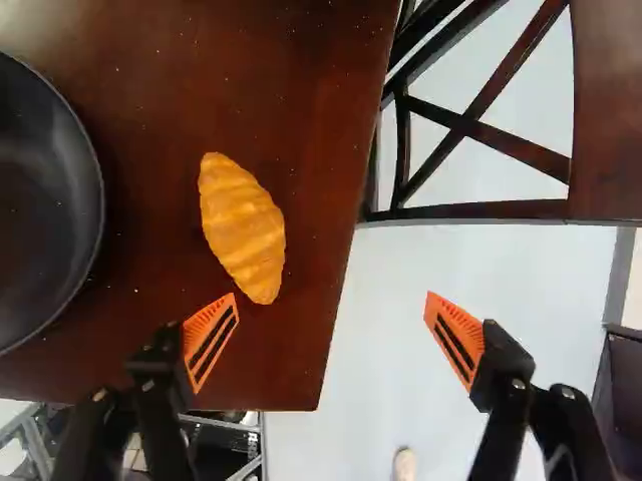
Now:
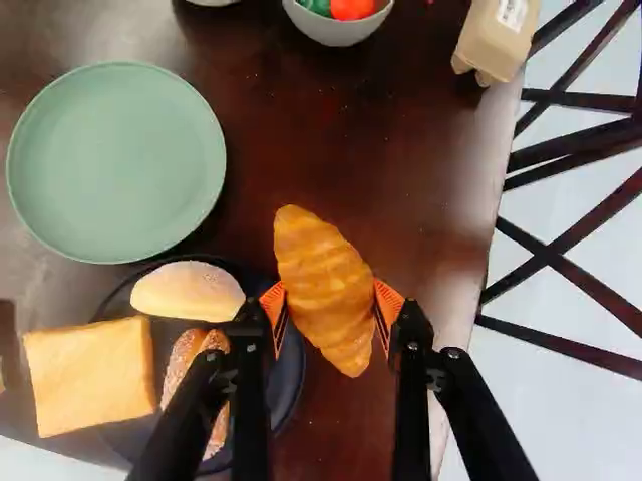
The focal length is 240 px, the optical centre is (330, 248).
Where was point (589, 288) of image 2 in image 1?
[503, 143]
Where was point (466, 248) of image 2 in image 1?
[357, 64]
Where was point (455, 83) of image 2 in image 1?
out of view
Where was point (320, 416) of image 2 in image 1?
[153, 283]
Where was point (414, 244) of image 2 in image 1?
[284, 48]
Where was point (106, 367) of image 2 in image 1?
out of view
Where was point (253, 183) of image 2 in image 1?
out of view
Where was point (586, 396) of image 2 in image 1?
[509, 312]
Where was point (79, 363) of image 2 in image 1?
out of view
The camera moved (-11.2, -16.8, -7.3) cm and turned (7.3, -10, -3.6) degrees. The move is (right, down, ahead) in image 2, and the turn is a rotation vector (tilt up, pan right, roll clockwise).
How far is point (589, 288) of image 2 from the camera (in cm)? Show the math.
Match in image 1: (503, 143)
Lens distortion: too large to triangulate
Estimated depth ~ 40.7 cm
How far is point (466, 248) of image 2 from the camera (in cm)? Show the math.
Match in image 1: (357, 64)
Lens distortion: small
Corrected for the turn = (357, 64) rotated by (-7.3, 10, 3.6) degrees = (407, 106)
Shift in y = 106 - 248 = -142 px
Pixels from centre = 106 - 248 = -142 px
Depth = (focal length * move down - pixels from centre * move ahead) / shift = (240 * (-16.8) - (-142) * (-7.3)) / (-142) = (-4032 - 1036.6) / (-142) = -5068.6 / (-142) = 35.7 cm
